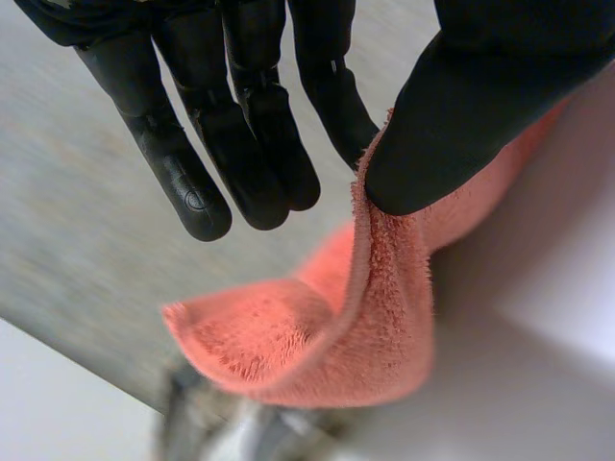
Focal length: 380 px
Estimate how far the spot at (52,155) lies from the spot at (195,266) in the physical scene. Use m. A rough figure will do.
0.28m
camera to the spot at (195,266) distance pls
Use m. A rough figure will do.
0.64m
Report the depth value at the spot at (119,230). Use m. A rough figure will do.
0.61m
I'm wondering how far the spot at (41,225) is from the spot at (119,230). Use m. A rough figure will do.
0.12m
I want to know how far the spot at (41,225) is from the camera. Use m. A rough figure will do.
0.59m
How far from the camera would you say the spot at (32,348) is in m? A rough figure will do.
0.56m
